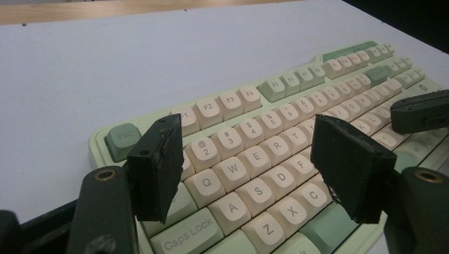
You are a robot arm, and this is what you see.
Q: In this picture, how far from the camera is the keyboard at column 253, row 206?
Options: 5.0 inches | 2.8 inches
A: 5.0 inches
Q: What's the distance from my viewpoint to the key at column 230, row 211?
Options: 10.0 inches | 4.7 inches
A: 4.7 inches
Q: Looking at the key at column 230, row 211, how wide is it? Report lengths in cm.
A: 1.6 centimeters
